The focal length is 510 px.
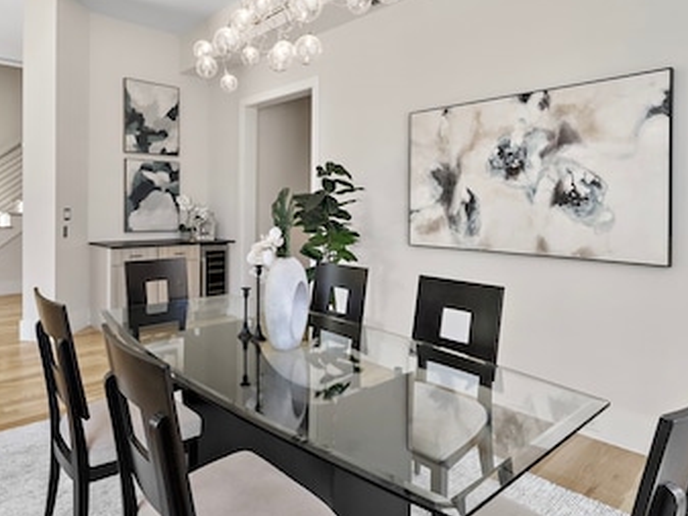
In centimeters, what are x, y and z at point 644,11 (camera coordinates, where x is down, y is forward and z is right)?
(-127, 275, 150)

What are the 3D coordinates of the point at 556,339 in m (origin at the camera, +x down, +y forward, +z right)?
(0.45, 3.20, 1.18)

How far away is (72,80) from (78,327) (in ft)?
7.81

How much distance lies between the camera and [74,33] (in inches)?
170

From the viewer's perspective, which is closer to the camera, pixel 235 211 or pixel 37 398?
pixel 37 398

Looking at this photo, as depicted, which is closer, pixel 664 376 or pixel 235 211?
pixel 664 376

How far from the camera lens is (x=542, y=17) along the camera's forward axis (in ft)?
10.1

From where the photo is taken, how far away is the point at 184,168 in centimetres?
552

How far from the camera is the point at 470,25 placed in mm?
3381

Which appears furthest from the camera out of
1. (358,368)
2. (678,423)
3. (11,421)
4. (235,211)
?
(235,211)

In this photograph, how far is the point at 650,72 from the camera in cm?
272

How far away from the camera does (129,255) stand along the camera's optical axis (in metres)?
4.69

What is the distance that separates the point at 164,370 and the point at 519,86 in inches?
114

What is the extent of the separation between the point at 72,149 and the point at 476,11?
364 centimetres

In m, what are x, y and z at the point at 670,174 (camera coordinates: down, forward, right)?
(-0.43, 2.71, 1.55)

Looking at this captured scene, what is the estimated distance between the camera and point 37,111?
4240 millimetres

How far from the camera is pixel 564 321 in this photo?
3168 millimetres

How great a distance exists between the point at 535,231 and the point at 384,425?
2.05 meters

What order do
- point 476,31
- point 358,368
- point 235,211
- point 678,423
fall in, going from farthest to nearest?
1. point 235,211
2. point 476,31
3. point 358,368
4. point 678,423

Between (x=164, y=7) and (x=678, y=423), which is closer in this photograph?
(x=678, y=423)

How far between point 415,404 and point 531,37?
96.8 inches

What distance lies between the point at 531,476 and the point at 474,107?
2116 mm

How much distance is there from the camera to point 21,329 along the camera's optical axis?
4430 millimetres
